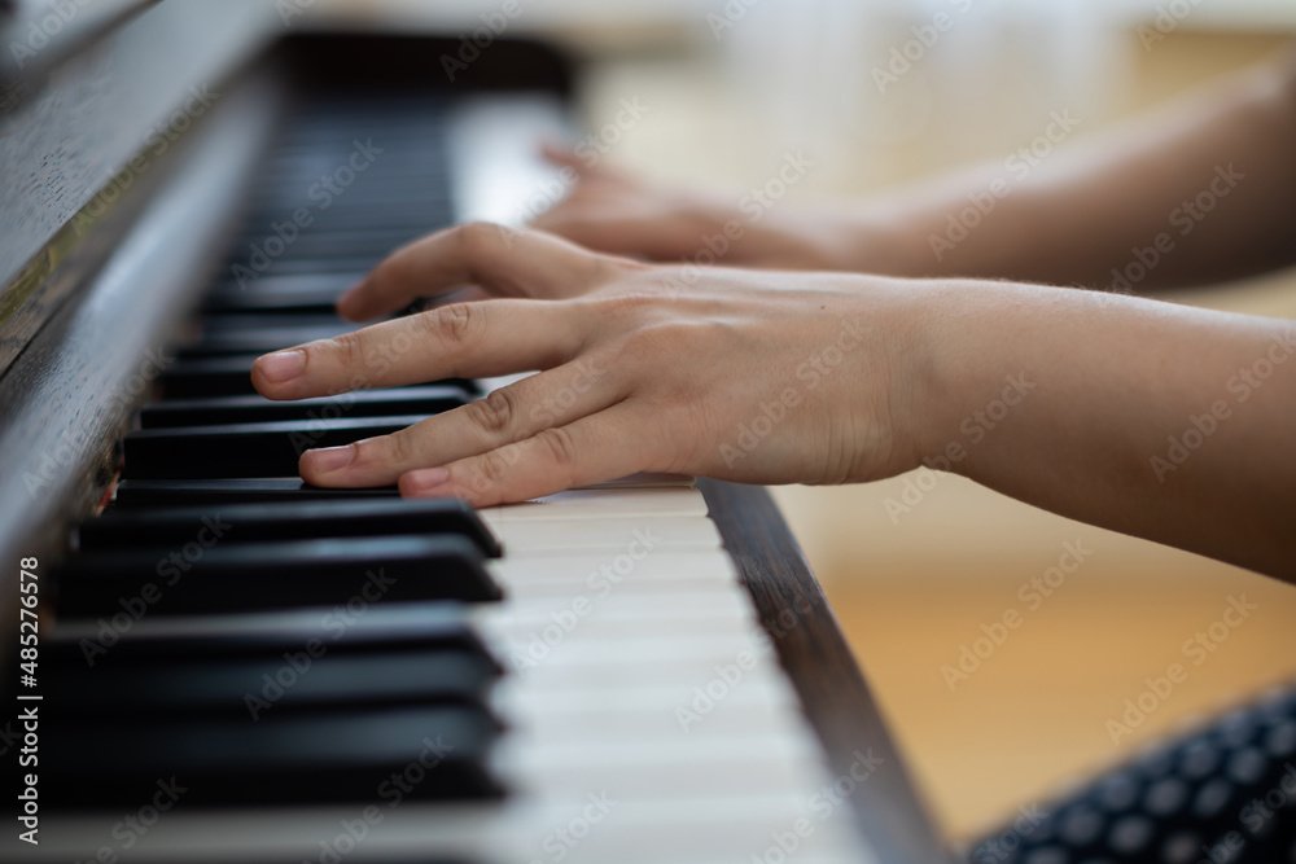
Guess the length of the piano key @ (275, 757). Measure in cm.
9.3
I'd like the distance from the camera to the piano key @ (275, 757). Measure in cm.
37.0
